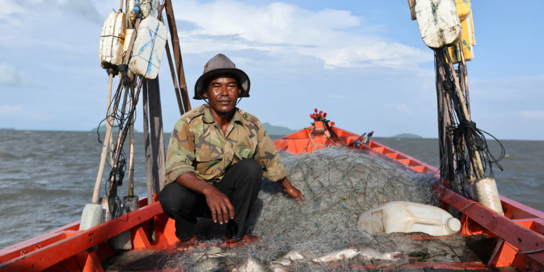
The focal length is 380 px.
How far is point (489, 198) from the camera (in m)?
2.799
